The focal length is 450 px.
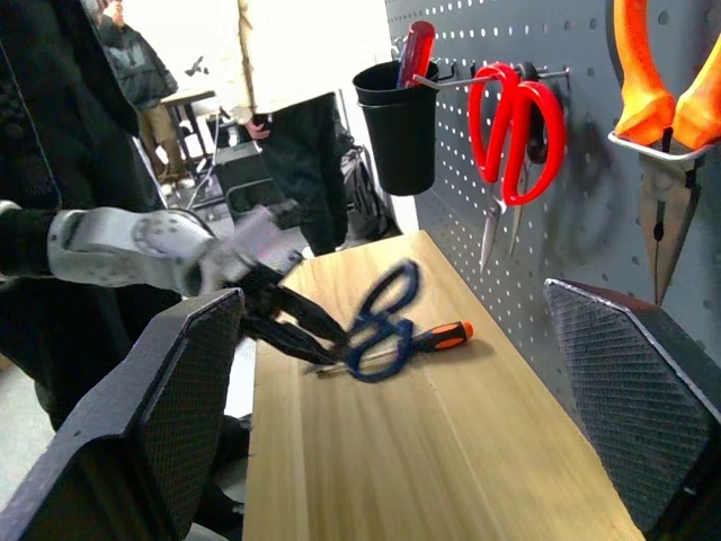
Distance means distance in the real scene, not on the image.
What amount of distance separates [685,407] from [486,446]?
1.128 feet

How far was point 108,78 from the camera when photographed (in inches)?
24.67

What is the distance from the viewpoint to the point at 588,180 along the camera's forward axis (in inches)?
10.98

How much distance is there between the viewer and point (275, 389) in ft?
1.62

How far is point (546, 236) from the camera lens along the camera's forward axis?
0.36m

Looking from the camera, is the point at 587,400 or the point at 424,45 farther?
the point at 424,45

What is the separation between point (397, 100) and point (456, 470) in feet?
1.04

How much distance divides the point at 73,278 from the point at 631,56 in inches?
18.20

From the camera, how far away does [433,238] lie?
0.73 meters

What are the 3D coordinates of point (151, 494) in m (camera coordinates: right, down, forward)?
(-0.029, 0.032, 0.062)

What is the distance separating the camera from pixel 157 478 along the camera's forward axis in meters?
0.06

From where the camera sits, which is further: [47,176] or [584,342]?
[47,176]

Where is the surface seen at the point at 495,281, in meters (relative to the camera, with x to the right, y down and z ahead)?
(0.156, 0.013, 0.492)

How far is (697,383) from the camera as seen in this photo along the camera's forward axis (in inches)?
2.41

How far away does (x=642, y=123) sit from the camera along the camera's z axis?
0.17 meters

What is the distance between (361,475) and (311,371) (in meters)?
0.15

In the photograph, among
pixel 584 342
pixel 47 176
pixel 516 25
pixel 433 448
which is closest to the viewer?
pixel 584 342

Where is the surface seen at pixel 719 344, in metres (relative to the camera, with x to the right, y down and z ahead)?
(0.185, 0.038, 0.223)

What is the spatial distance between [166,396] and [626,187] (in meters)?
0.27

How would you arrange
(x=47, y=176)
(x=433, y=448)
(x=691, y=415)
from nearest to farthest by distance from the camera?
(x=691, y=415), (x=433, y=448), (x=47, y=176)

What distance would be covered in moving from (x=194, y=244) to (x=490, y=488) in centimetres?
31.7

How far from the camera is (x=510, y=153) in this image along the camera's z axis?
0.28 meters
